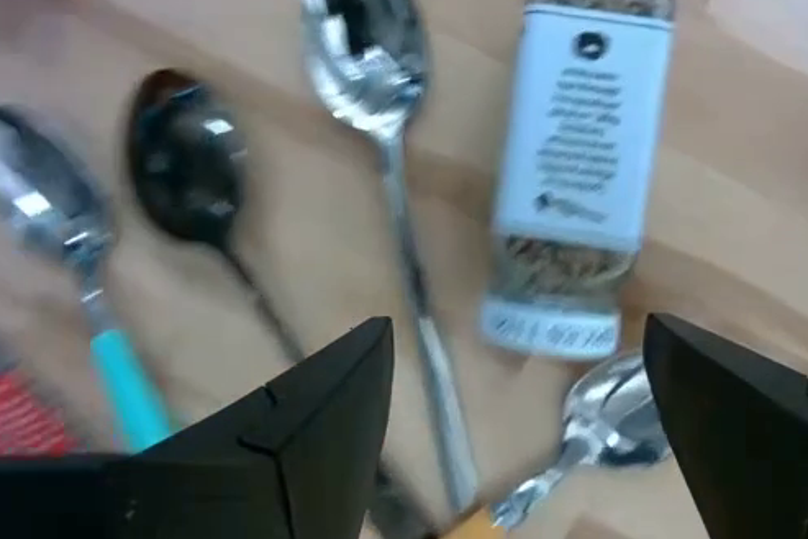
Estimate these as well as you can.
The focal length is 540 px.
Suppose a gust pushed the spoon at (x=33, y=181) rightward in the camera's view. Would that bring it nearer to the white-lidded spice jar at (x=599, y=20) side to side? Answer: yes
A vertical line starts at the photo's centre and slides sideways. To reach a side edge without ever crossing the white-lidded spice jar at (x=599, y=20), which way should it slide, left or right? Answer: left
Reading the picture as a north-up map, is the spoon at (x=33, y=181) further north than the white-lidded spice jar at (x=599, y=20)? Answer: no
If the spoon at (x=33, y=181) were pushed to the left in the image, would it end up nearer the photo's centre? Answer: no
